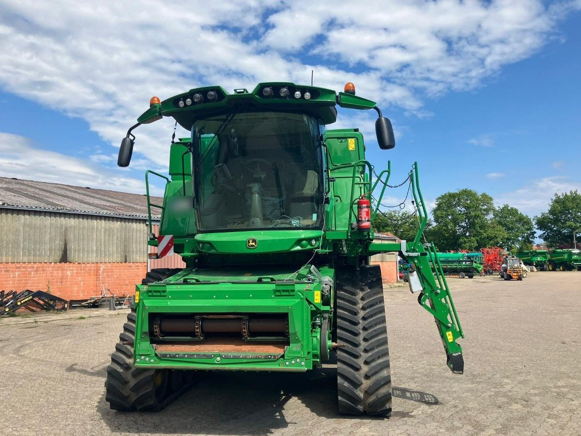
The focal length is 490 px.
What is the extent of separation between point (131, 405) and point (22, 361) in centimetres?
453

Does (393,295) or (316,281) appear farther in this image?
(393,295)

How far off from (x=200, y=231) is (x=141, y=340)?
1512 millimetres

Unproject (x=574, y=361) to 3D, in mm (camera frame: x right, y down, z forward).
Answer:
(4934, 2484, 8516)

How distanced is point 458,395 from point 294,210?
3261mm

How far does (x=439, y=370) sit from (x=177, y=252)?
457 centimetres

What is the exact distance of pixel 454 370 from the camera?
6.00 metres

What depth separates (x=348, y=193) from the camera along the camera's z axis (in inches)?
258

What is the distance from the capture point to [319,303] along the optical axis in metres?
4.72

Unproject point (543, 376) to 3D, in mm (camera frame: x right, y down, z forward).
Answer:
(3790, 2370, 7344)

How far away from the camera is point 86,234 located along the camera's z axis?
1870cm

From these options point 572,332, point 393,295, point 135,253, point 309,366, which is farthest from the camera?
point 393,295

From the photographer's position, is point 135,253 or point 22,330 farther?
point 135,253

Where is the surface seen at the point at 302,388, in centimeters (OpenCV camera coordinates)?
(17, 232, 668)

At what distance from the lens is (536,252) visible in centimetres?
6225

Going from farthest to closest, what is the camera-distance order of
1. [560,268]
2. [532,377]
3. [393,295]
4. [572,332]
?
[560,268], [393,295], [572,332], [532,377]

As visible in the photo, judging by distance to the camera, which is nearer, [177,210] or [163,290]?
[163,290]

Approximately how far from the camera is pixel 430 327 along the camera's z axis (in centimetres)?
1329

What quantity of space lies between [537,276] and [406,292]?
28291 mm

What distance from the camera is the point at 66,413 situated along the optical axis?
5508 mm

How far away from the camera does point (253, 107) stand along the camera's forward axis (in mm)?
5621

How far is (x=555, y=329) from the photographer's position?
12688 millimetres

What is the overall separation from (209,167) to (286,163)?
0.95 metres
